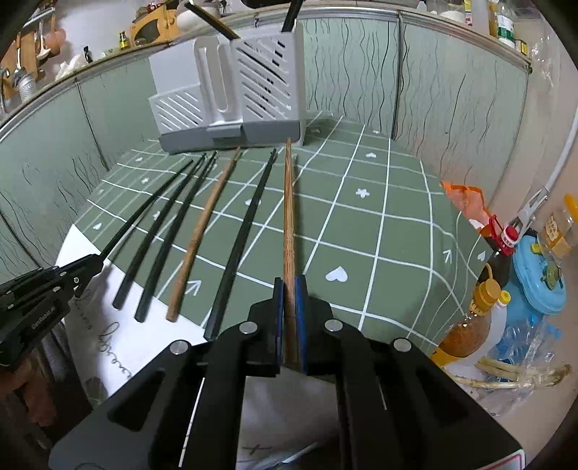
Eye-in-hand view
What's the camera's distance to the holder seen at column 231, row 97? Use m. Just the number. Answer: 0.256
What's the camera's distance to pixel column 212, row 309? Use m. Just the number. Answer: 0.140
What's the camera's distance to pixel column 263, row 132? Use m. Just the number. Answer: 0.285
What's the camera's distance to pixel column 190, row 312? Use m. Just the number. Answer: 0.140
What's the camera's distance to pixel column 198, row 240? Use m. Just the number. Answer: 0.184
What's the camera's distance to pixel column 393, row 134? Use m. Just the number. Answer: 0.586
